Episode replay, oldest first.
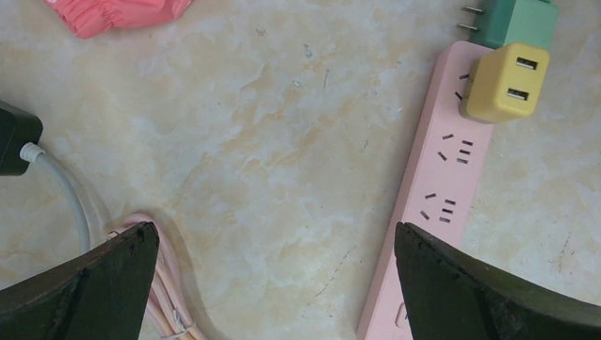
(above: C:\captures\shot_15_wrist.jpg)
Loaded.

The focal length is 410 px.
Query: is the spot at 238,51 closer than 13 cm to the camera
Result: nope
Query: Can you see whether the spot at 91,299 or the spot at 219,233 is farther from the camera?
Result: the spot at 219,233
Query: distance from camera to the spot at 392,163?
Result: about 31.1 cm
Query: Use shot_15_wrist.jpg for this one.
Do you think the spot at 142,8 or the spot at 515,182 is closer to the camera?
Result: the spot at 142,8
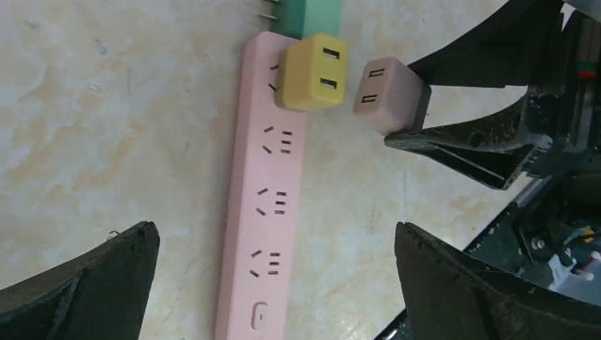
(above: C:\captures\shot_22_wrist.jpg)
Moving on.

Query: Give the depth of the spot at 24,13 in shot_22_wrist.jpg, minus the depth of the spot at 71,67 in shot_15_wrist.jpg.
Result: -7.2 cm
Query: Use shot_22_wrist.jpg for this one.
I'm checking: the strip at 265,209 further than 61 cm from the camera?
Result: nope
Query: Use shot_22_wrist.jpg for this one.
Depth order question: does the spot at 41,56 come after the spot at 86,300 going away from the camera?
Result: yep
